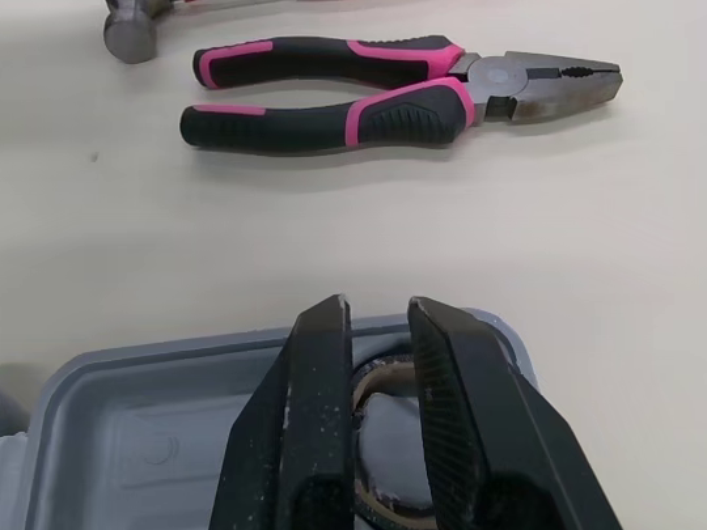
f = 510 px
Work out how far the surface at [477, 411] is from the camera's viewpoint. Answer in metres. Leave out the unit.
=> 0.065
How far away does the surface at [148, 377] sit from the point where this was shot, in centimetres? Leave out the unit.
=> 12.8
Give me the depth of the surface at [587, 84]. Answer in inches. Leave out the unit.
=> 6.8
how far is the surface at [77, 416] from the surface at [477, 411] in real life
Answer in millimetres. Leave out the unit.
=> 105
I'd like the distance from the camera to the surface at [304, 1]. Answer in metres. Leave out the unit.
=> 0.229
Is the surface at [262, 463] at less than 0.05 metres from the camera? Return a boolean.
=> False
